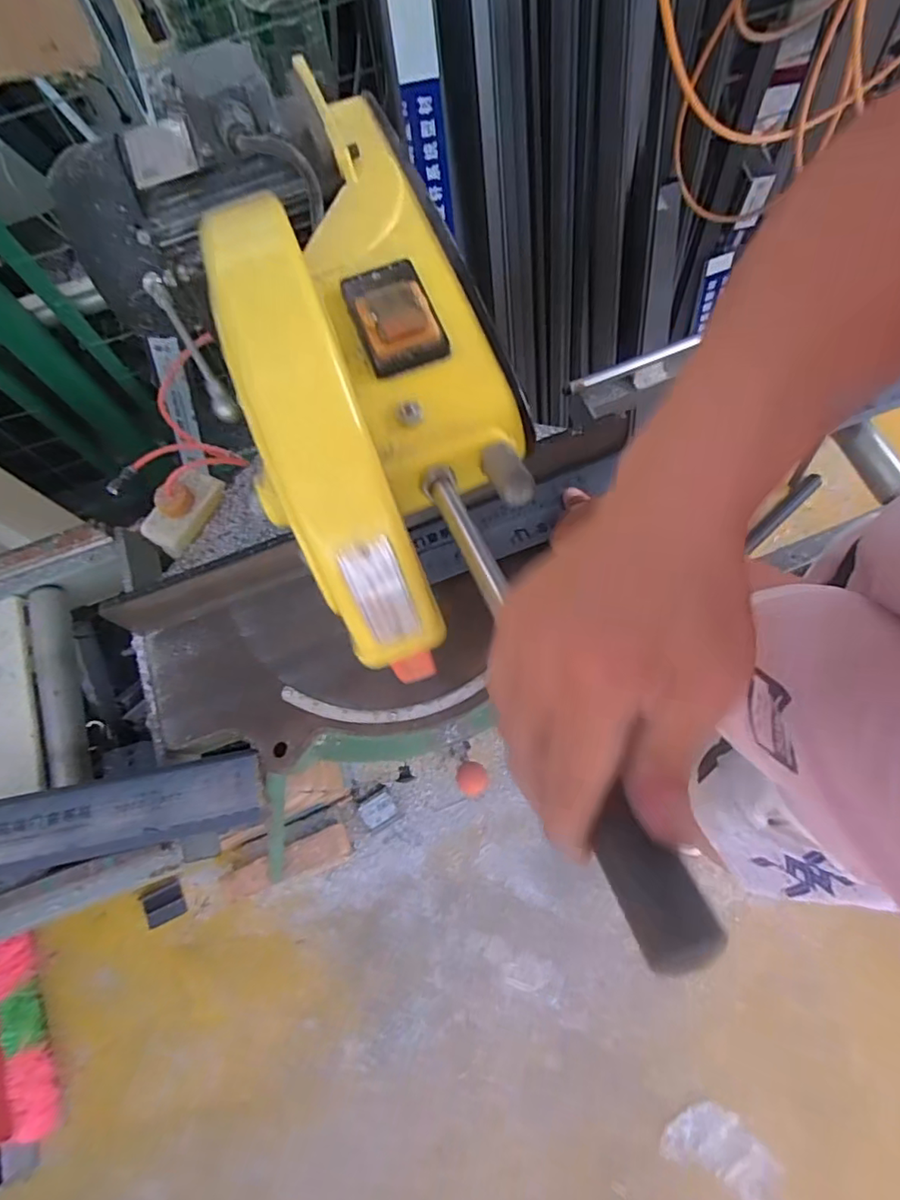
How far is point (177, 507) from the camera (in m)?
0.647
